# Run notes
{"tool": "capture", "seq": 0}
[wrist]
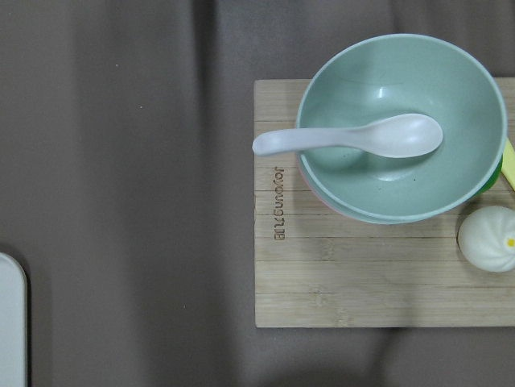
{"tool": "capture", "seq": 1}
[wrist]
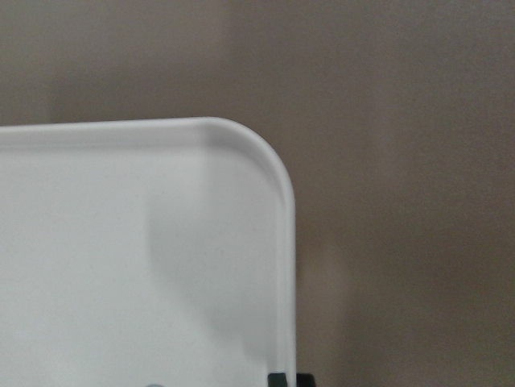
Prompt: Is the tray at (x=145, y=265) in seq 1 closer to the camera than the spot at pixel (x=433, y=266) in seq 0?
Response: yes

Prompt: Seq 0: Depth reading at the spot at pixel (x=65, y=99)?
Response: 38.0 centimetres

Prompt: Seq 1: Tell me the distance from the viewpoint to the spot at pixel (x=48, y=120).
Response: 28.9 centimetres

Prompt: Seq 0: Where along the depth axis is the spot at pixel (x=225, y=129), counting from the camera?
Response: 37.5 centimetres

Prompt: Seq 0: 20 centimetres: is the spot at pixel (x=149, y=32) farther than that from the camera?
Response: yes

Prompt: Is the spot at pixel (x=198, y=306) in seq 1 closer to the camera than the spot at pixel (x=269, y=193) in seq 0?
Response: yes

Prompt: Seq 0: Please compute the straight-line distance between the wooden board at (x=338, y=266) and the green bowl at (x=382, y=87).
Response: 17.0 centimetres

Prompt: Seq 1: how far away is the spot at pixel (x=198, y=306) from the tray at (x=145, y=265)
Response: 3.7 centimetres

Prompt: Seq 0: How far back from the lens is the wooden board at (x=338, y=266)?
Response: 36.3 centimetres

